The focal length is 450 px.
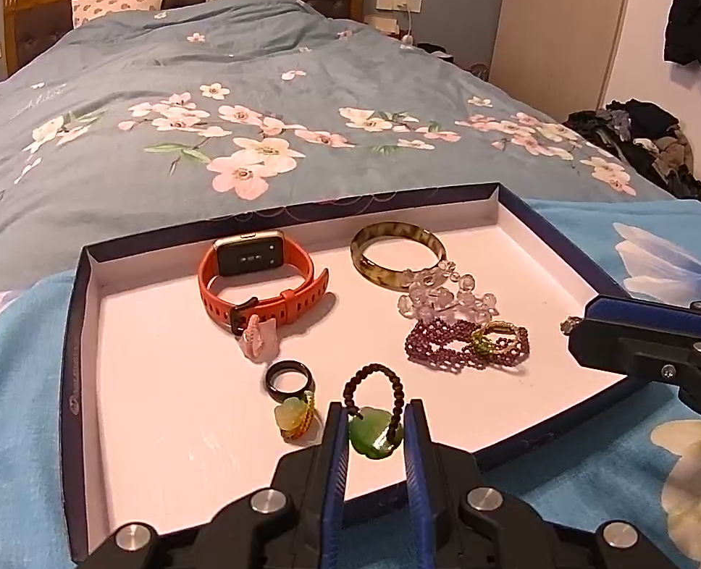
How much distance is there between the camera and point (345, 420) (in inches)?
4.37

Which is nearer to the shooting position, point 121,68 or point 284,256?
point 284,256

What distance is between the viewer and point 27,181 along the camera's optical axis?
1.528ft

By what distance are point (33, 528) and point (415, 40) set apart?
2583 mm

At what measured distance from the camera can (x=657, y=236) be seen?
1.167 ft

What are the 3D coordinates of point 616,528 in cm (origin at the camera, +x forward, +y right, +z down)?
(6.2, 4.8, 4.4)

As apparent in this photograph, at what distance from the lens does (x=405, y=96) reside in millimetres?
936

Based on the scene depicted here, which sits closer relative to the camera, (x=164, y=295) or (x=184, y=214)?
(x=164, y=295)

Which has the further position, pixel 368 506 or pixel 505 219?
pixel 505 219

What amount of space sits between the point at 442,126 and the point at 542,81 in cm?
166.7

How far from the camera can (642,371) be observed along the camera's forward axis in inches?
4.73

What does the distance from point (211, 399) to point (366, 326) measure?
0.091 metres

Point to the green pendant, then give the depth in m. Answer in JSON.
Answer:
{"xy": [373, 436], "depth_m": 0.119}

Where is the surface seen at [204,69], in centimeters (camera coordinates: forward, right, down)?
(94.2, -35.3, -51.5)

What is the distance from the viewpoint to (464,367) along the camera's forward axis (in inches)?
8.71

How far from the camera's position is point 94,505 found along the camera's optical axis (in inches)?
5.40

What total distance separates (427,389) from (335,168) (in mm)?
383

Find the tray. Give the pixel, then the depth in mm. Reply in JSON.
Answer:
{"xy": [77, 342], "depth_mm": 187}

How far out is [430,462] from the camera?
9.0cm
